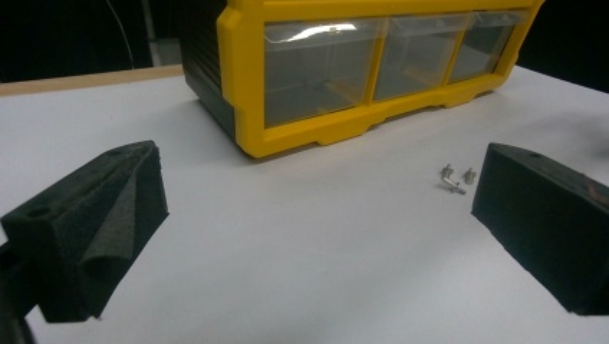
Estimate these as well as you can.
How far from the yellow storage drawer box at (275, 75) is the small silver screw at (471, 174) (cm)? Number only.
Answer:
18.7
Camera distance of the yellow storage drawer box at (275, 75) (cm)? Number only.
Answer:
23.5
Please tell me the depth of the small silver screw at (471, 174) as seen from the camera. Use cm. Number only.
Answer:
27.0
